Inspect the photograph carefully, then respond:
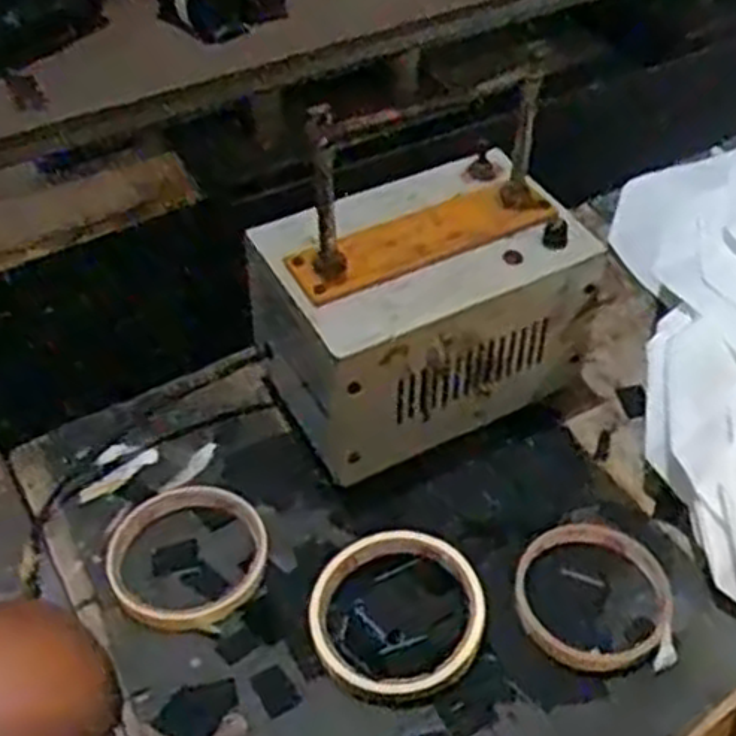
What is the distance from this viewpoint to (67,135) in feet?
2.029

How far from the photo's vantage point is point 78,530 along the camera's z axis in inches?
22.47

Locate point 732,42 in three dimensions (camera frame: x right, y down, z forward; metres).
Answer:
(0.313, -0.280, 0.832)

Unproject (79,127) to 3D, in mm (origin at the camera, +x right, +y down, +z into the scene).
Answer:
(-179, -150, 624)

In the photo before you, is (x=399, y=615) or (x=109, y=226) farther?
(x=109, y=226)

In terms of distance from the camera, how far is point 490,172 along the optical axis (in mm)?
611

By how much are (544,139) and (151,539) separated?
0.462 m

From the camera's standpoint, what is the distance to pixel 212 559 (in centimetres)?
56.4

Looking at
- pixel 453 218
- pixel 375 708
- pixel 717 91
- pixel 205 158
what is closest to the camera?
pixel 375 708

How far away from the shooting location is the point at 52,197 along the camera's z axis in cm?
70.9

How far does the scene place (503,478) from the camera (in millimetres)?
590

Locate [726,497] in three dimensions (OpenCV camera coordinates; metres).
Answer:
(0.194, 0.070, 0.537)

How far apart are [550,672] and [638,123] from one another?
1.703 ft

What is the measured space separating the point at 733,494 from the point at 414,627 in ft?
0.610

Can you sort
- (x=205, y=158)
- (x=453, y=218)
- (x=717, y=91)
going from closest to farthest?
(x=453, y=218) → (x=205, y=158) → (x=717, y=91)

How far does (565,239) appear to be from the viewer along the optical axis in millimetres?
558

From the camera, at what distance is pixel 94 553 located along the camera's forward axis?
1.843 feet

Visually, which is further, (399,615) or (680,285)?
(680,285)

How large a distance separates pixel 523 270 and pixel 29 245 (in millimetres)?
373

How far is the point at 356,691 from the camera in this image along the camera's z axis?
502 millimetres

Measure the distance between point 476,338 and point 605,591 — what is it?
0.153 metres

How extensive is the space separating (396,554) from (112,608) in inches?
6.01

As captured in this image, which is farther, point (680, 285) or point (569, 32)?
point (569, 32)
